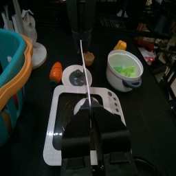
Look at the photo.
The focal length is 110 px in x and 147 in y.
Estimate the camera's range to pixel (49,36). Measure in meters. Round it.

I'd estimate 0.51 meters.

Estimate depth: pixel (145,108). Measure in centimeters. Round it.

Estimated at 36 centimeters.

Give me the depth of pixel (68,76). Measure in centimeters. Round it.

Looks like 38 centimeters.

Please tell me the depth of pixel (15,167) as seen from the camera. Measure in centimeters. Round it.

Its depth is about 22 centimeters.

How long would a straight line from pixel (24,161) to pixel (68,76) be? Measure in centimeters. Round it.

Somewhere around 22 centimeters.

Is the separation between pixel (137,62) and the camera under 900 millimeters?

Yes.

